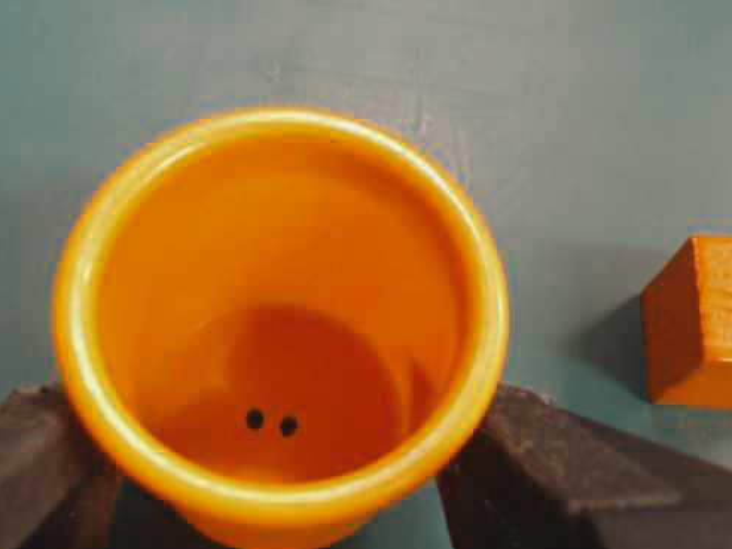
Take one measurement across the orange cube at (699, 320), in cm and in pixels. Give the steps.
Real size ≈ 3.3 cm
Edge pixels: (699, 235), (699, 406)
Size in the image = 406 - 235 = 171 px
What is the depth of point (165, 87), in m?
0.212
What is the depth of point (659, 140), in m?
0.207
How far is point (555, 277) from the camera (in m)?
0.195
